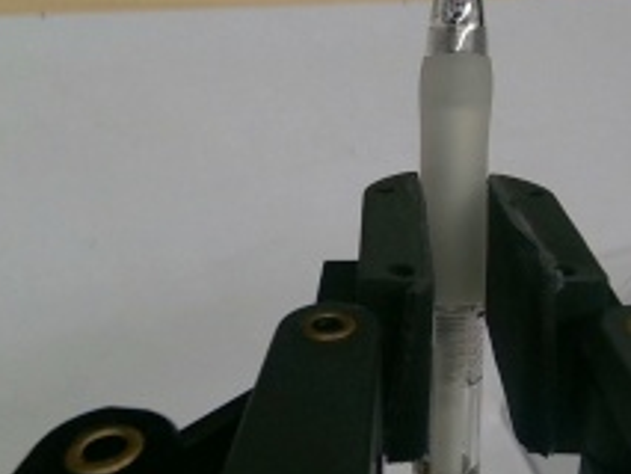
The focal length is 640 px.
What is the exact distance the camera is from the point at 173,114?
30.4 centimetres

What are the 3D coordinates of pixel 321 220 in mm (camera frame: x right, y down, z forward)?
(4, -7, 284)

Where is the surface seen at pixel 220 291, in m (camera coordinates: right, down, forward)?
(-0.036, 0.021, 0.258)

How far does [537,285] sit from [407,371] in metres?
0.020

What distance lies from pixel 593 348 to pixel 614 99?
350 millimetres

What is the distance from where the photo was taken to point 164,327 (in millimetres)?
246

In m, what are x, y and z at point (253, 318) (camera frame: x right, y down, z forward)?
(-0.023, 0.031, 0.253)

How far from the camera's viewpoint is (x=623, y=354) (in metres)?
0.066

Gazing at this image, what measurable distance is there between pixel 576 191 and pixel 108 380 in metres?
0.236

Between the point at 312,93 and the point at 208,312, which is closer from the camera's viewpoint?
the point at 208,312

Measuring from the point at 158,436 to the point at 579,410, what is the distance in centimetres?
5.0

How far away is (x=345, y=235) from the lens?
0.282m

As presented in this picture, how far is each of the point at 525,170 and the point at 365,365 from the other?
280mm

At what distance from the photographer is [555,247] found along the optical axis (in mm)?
81

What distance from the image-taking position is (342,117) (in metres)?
0.322

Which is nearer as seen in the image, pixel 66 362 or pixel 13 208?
pixel 66 362

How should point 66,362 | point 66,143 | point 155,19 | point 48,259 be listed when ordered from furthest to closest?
point 155,19
point 66,143
point 48,259
point 66,362

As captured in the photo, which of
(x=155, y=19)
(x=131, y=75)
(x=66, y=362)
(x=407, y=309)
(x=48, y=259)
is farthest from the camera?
(x=155, y=19)

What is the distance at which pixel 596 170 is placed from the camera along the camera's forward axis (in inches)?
13.06

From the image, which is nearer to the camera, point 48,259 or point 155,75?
point 48,259

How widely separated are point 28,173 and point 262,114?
0.338 feet

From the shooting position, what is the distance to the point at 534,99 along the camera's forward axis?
35.7cm

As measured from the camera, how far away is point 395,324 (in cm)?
7.9
